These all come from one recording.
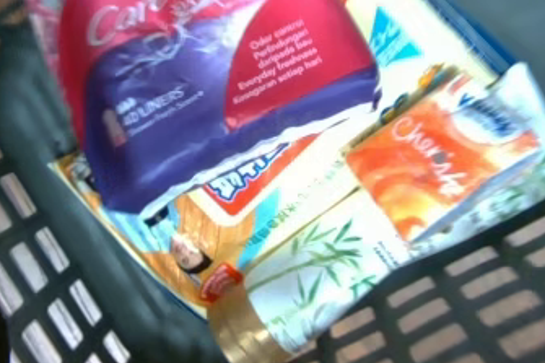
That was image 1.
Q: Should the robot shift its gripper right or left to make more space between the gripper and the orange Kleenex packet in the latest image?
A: left
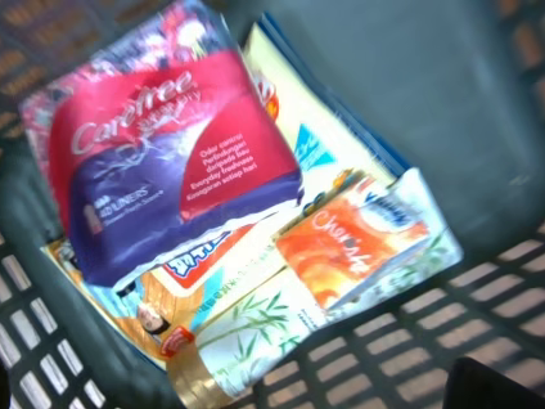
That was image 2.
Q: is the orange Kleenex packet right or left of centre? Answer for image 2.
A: right
